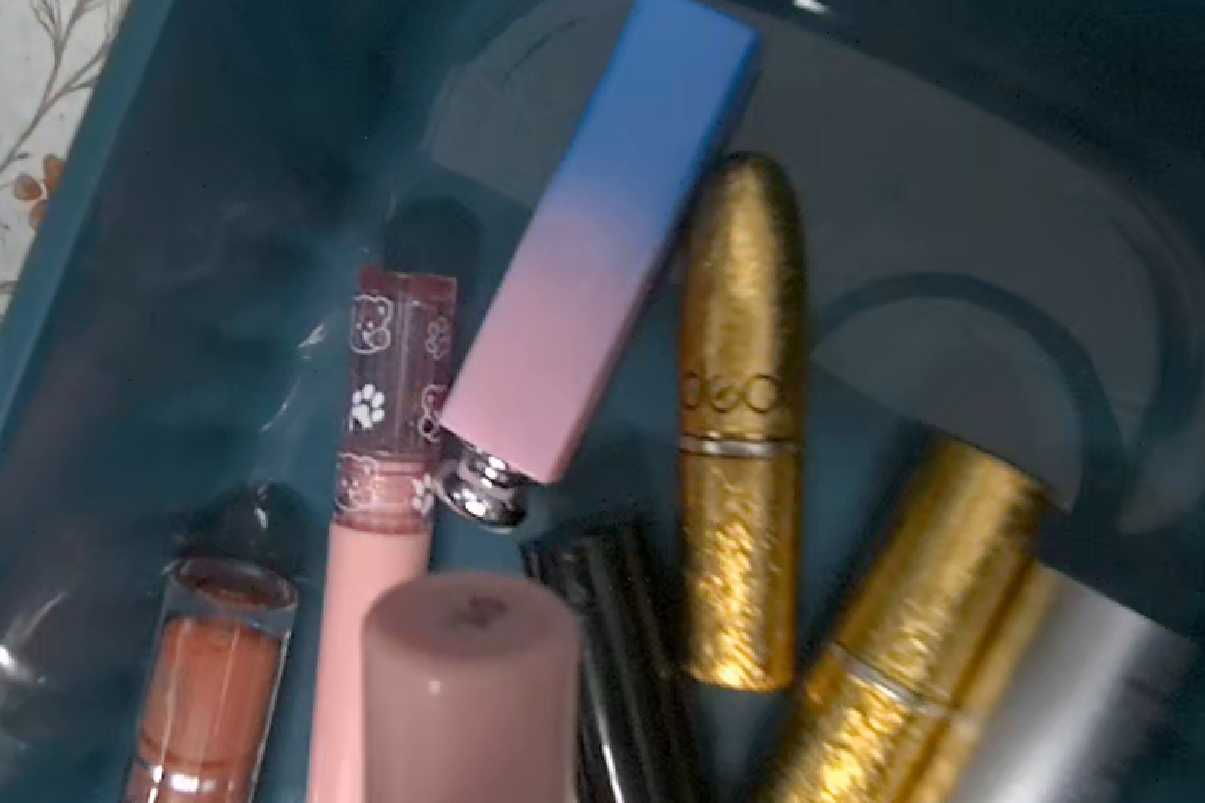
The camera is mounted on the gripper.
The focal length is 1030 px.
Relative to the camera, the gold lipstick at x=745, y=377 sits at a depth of 6.0 inches.
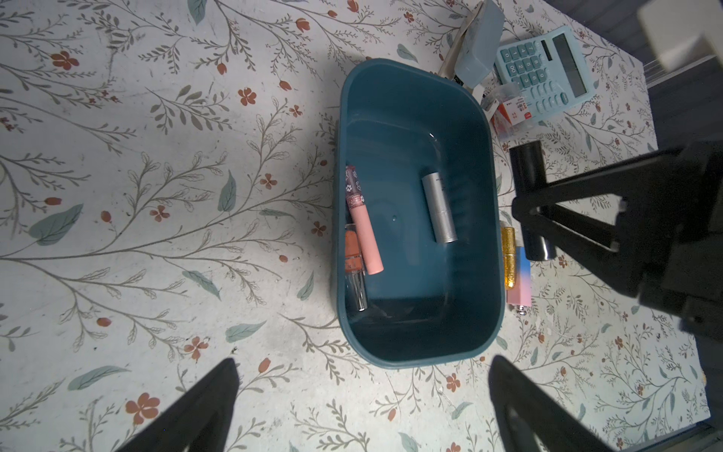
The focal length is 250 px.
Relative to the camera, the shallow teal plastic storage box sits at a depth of 11.8 inches.
